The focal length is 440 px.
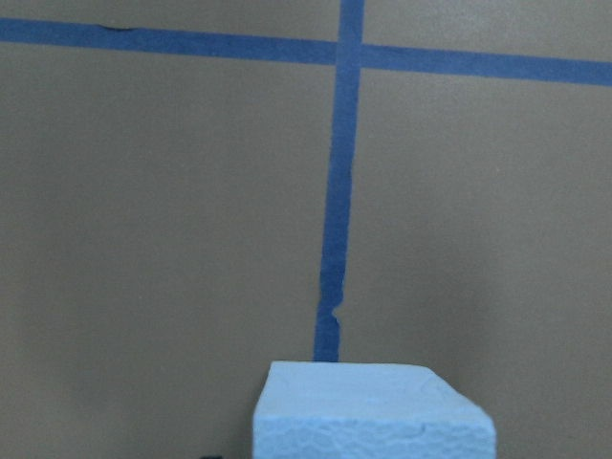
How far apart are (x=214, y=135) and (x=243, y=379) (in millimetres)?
96

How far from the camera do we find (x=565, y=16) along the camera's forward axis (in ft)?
0.588

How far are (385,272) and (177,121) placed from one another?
0.335 feet

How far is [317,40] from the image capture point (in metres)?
0.179

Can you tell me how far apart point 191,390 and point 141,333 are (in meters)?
0.030

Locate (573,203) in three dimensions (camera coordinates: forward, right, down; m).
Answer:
(0.174, 0.105, -0.010)

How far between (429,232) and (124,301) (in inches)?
4.82

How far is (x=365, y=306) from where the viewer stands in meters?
0.171

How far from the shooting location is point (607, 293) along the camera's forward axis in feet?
0.561

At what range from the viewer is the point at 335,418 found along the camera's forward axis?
0.353 feet

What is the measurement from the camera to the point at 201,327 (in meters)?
0.171

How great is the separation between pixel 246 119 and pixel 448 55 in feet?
0.281

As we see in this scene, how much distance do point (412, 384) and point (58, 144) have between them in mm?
161

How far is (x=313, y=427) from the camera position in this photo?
0.107 meters

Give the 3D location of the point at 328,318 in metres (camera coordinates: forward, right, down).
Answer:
(0.171, 0.009, 0.035)

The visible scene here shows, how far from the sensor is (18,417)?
0.169 meters

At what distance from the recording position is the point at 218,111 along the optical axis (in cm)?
17.7

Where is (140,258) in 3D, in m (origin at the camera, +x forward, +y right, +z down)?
(0.173, -0.065, 0.012)
